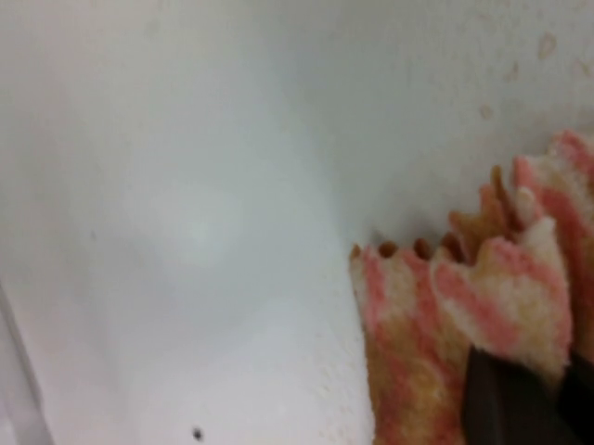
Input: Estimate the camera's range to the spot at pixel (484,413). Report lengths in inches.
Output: 4.0 inches.
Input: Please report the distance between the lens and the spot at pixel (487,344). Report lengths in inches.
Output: 4.4 inches.
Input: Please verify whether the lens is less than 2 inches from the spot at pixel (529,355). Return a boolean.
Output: False
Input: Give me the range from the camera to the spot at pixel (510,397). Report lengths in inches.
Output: 3.6 inches.
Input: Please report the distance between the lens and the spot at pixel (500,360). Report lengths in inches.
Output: 4.1 inches.
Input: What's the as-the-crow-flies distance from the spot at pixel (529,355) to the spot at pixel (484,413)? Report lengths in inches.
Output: 0.5 inches.
